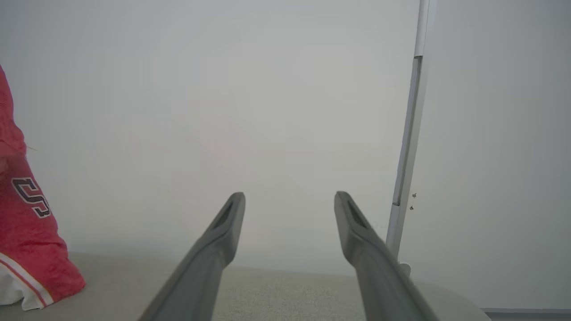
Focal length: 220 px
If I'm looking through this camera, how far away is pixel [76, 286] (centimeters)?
Around 36.1 cm.
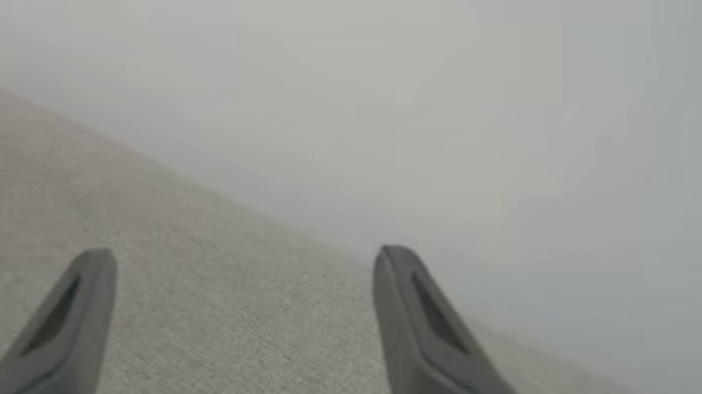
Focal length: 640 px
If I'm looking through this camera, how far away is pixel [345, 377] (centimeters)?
Around 27.1 cm.
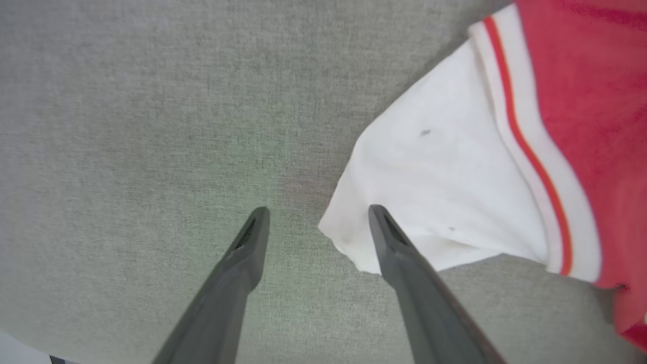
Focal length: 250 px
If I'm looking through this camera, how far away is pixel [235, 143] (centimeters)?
Around 13.1 cm.
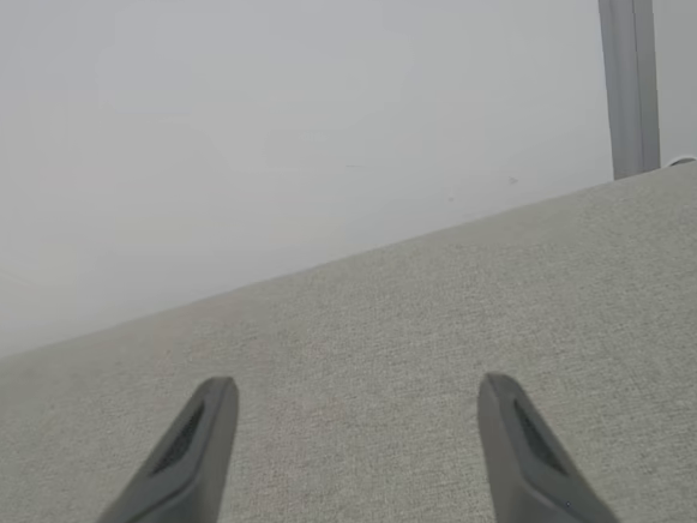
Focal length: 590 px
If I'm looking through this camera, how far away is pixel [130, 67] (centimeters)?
Around 55.5 cm.
